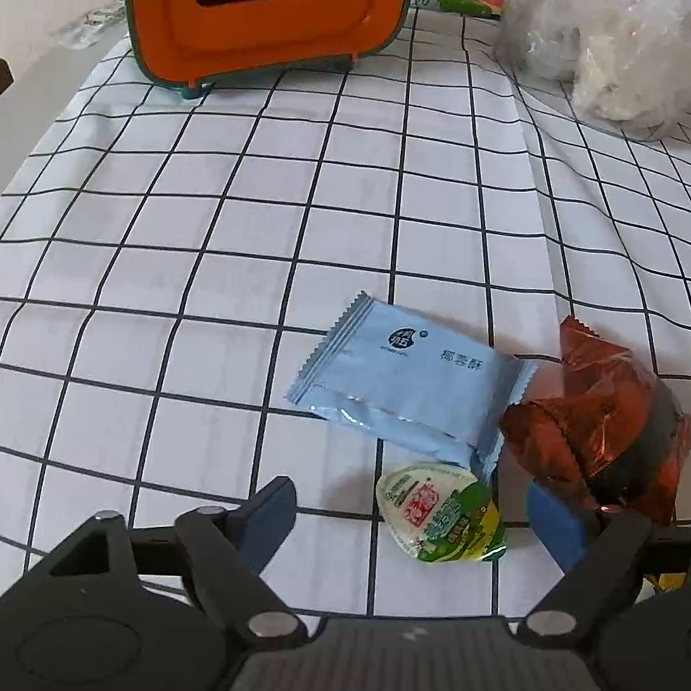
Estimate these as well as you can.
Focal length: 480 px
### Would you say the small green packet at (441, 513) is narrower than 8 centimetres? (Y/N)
Y

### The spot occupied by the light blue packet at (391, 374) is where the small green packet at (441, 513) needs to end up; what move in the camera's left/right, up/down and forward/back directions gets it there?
left by 1.8 centimetres, up by 4.9 centimetres, forward by 2.3 centimetres

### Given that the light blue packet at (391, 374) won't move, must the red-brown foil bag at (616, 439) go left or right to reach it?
left

